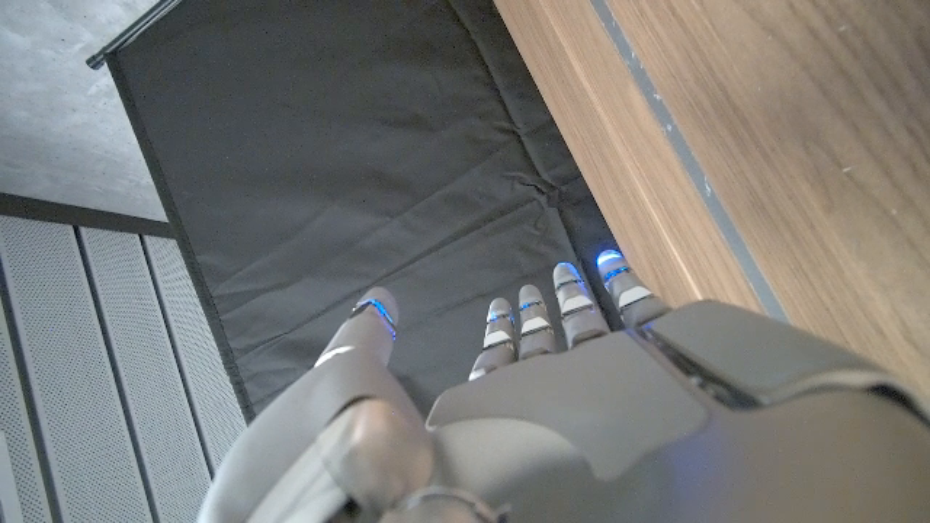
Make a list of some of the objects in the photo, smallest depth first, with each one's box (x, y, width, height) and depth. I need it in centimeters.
1. black fabric sheet: [108, 0, 504, 413], 67.2 cm
2. gray perforated panel: [80, 228, 129, 295], 118.8 cm
3. gray perforated panel: [144, 237, 102, 232], 134.2 cm

